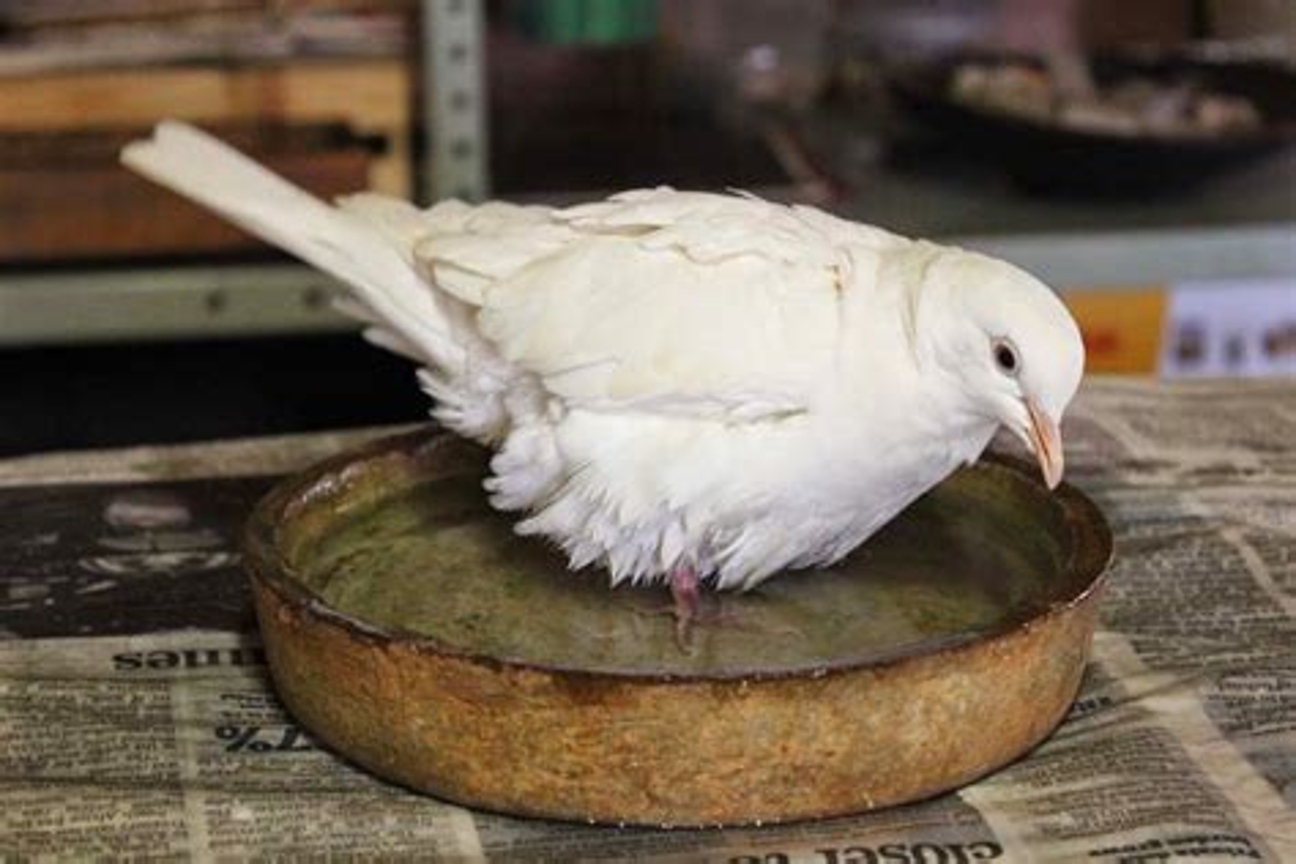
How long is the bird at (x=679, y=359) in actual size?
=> 289 mm
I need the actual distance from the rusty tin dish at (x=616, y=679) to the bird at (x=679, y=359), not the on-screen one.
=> 111 mm
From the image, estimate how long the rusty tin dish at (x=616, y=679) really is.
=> 234 mm
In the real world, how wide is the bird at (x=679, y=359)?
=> 116 mm
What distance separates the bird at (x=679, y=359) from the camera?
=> 994 mm
